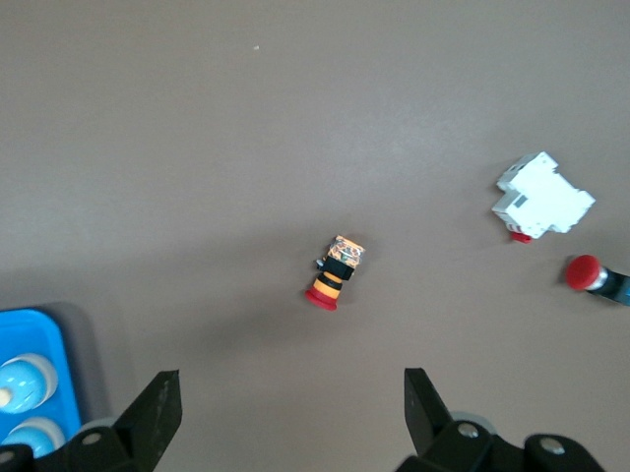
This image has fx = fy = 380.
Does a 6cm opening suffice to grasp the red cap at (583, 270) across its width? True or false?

True.

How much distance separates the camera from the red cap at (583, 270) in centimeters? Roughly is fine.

39cm.

